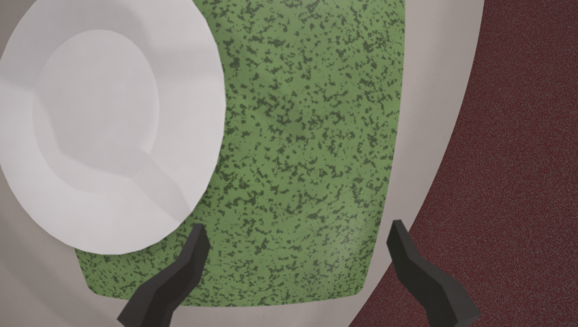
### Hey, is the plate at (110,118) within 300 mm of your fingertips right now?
yep

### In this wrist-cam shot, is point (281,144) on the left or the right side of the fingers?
left

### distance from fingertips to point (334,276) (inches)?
about 3.6 in

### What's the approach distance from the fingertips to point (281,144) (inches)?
about 1.9 in

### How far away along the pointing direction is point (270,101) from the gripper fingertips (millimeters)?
about 55 mm

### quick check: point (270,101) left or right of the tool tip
left

